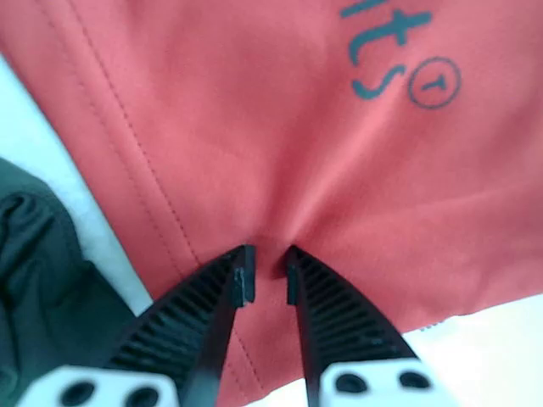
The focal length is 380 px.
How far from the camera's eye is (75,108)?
0.326 feet

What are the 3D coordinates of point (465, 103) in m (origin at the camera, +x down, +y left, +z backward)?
(-0.028, -0.054, -0.108)

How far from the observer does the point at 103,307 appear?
116 millimetres

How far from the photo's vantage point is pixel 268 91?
0.329 ft

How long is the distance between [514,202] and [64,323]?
14.0 cm

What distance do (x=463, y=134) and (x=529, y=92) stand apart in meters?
0.021

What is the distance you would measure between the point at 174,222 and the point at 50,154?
38mm

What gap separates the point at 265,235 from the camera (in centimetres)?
11.6

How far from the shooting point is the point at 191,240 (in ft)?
0.373

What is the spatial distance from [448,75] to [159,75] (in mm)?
77

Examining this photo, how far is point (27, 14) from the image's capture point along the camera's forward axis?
9.3 centimetres

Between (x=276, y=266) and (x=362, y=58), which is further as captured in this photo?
(x=276, y=266)

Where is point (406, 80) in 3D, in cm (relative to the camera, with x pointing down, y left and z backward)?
(-3.3, -3.6, -10.3)

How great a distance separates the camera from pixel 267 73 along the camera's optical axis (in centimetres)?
9.9

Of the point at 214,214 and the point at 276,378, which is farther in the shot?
the point at 276,378

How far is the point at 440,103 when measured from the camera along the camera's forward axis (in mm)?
107

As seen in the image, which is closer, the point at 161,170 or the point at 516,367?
the point at 161,170

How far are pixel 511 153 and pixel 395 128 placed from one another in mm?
37

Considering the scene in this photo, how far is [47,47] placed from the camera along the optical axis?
95 millimetres

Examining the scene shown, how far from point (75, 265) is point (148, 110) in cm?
5.0

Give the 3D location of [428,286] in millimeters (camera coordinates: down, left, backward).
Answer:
(27, -51, -123)
